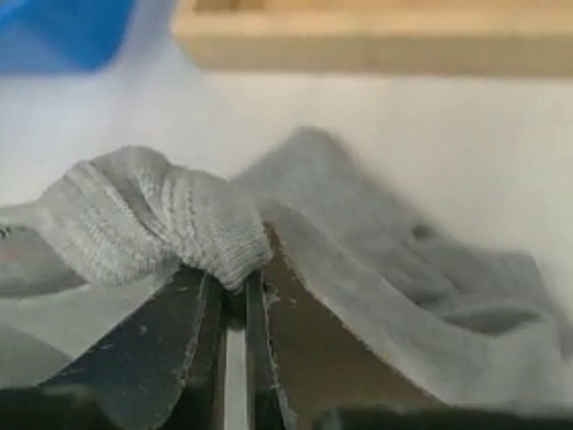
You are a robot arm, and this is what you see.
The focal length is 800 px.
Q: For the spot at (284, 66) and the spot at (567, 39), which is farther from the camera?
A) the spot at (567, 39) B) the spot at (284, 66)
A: B
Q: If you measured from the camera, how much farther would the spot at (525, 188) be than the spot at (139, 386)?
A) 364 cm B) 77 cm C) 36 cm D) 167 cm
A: C
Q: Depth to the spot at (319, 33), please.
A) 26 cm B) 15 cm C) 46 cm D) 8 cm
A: C
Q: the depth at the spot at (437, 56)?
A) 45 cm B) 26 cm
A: A
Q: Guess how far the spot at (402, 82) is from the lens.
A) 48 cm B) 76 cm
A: A
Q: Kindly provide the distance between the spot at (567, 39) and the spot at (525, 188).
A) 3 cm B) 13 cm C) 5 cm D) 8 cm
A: D
